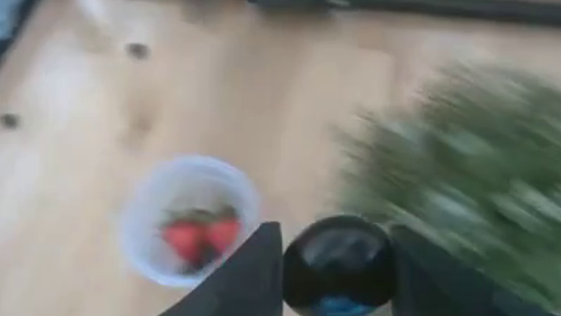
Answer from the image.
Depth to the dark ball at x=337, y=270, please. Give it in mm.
Somewhere near 91 mm.
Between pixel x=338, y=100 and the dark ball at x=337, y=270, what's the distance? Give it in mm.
I'd say 416 mm.
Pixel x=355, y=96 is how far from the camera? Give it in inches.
19.4 in.
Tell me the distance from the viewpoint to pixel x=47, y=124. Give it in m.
0.558 m, roughly.
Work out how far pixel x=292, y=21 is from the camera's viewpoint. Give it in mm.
Maybe 566 mm.
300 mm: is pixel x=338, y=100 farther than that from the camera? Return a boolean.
True
